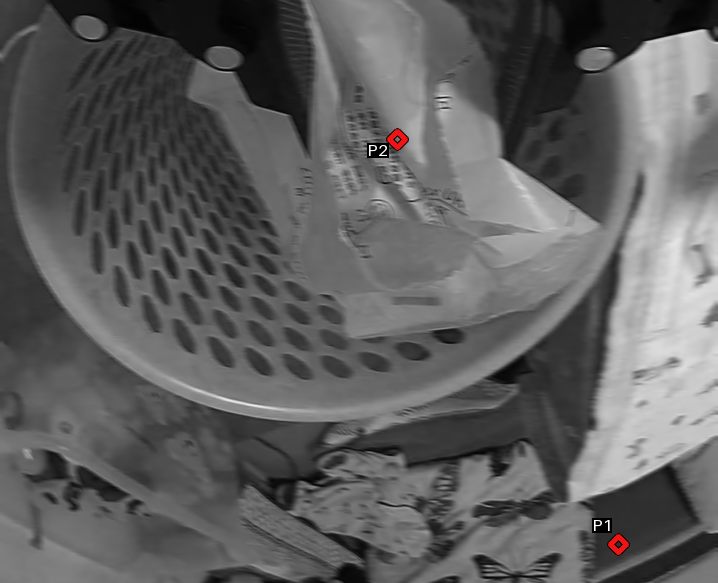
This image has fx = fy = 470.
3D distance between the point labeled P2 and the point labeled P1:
1326 mm
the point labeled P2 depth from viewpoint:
96 mm
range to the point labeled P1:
987 mm
